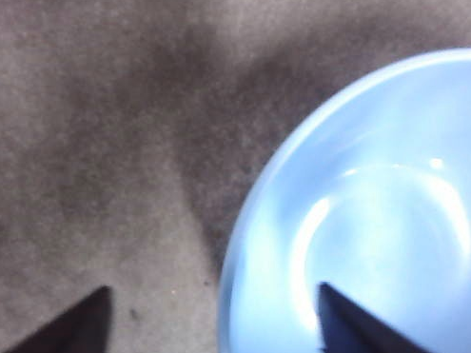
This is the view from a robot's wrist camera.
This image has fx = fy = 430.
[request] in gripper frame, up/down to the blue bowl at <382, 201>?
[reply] 13 mm up
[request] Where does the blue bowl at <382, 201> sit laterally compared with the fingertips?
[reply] 60 mm right
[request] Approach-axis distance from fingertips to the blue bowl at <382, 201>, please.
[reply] roughly 42 mm
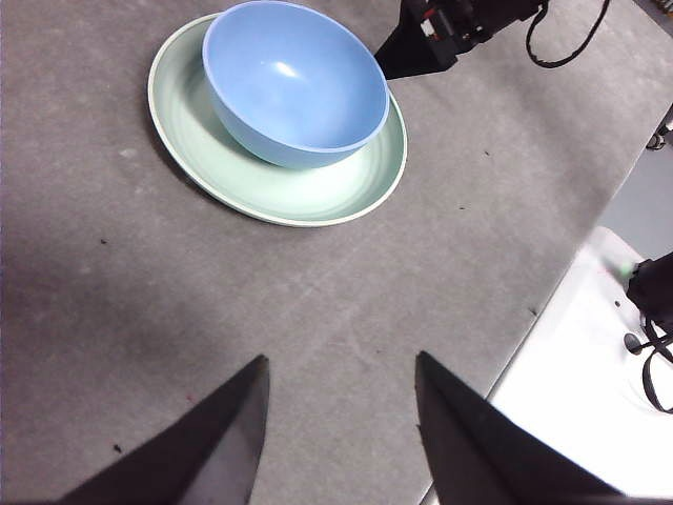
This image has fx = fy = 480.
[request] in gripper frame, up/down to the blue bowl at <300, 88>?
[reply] 60 mm up
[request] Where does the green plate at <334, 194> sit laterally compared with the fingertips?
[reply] 8 mm left
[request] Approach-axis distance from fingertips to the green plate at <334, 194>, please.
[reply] roughly 265 mm
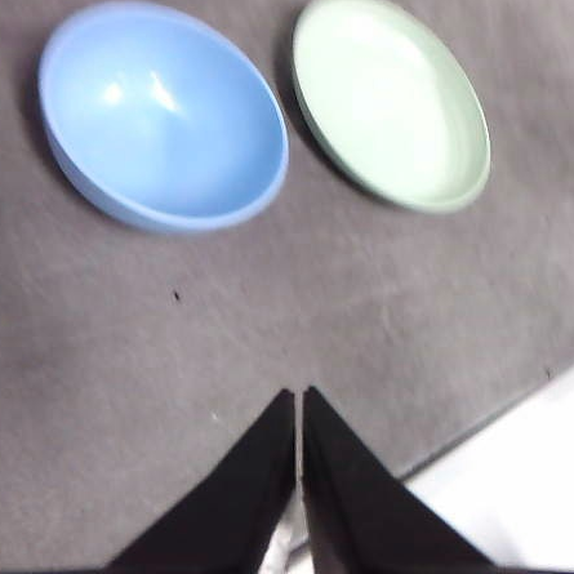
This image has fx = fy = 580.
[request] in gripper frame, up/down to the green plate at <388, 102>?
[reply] 26 mm up
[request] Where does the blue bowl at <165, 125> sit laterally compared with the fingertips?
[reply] 85 mm left
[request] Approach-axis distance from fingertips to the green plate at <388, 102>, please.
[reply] roughly 415 mm
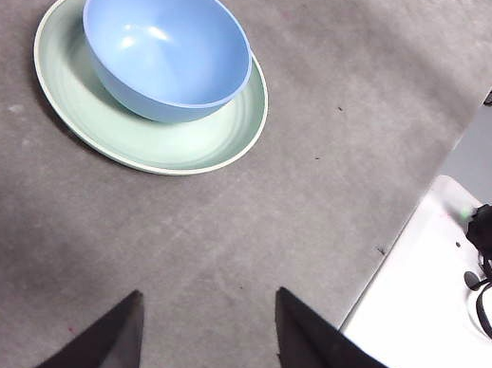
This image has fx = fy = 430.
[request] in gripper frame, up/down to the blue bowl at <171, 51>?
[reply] 59 mm up
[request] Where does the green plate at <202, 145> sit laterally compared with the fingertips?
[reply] 8 mm left
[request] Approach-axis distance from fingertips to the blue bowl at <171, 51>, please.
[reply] roughly 321 mm
